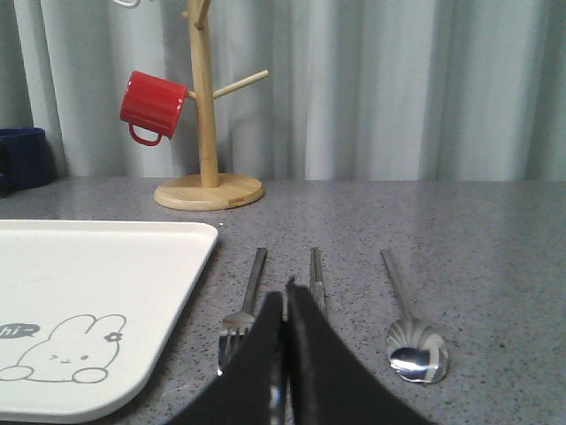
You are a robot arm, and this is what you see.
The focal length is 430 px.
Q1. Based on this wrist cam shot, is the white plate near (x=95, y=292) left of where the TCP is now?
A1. yes

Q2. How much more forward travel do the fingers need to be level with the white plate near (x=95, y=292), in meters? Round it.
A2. 0.21 meters

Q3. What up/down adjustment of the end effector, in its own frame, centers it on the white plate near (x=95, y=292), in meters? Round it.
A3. down by 0.12 meters

